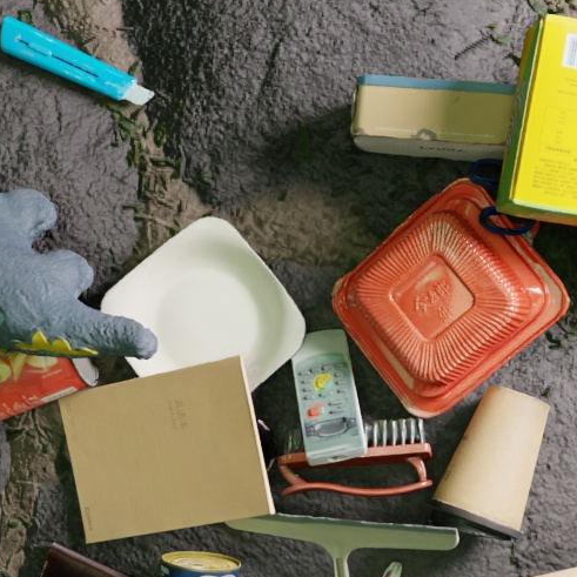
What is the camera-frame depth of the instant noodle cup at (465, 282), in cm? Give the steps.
Opposite edges: (370, 363), (530, 230)
Actual size parallel to the image plane ≈ 19.0 cm
Size in the image = sqrt((530 - 370)^2 + (363 - 230)^2) = 208 px
Focal length ≈ 1080 px
Depth = focal length * actual size / size in the image = 1080 * 19.0 / 208 = 98.7 cm
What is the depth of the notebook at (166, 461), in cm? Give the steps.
Opposite edges: (72, 471), (258, 434)
Actual size parallel to the image plane ≈ 18.1 cm
Size in the image = sqrt((258 - 72)^2 + (471 - 434)^2) = 190 px
Depth = focal length * actual size / size in the image = 1080 * 18.1 / 190 = 102.9 cm
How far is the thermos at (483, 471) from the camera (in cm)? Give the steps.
Opposite edges: (507, 388), (475, 532)
Actual size parallel to the image plane ≈ 13.6 cm
Size in the image = sqrt((507 - 475)^2 + (532 - 388)^2) = 148 px
Depth = focal length * actual size / size in the image = 1080 * 13.6 / 148 = 99.2 cm
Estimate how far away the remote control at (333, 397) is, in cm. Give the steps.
Opposite edges: (316, 331), (339, 462)
Actual size parallel to the image plane ≈ 12.4 cm
Size in the image = sqrt((339 - 316)^2 + (462 - 331)^2) = 133 px
Depth = focal length * actual size / size in the image = 1080 * 12.4 / 133 = 100.7 cm
